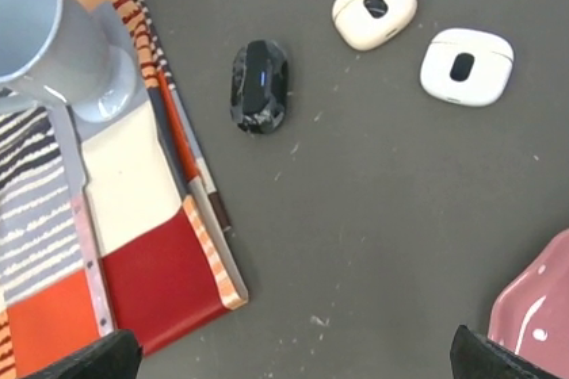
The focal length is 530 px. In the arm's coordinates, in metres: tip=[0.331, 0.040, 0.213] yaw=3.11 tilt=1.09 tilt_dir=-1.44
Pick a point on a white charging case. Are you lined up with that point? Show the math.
White charging case: at (375, 7)
Where the gripper would land, going straight down: (393, 358)
Offset right in the image: about 0.001 m
Offset up in the image: about 0.225 m
Image right, in the arm's axes = (cos(yaw), sin(yaw)) = (cos(3.11), sin(3.11)) = (-1.000, 0.032)
Image up, in the arm's axes = (-sin(yaw), cos(yaw)) = (-0.032, -1.000)
Move = offset right * image right + offset up * image up = 0.001 * (-1.000, 0.032) + 0.225 * (-0.032, -1.000) = (-0.008, -0.225) m
Target = tip + move = (0.331, 0.040) + (-0.008, -0.225) = (0.323, -0.185) m
Length of the move = sqrt((-0.008)^2 + (-0.225)^2) = 0.225 m
Lined up (within 0.02 m)? 0.225 >= 0.02, so no
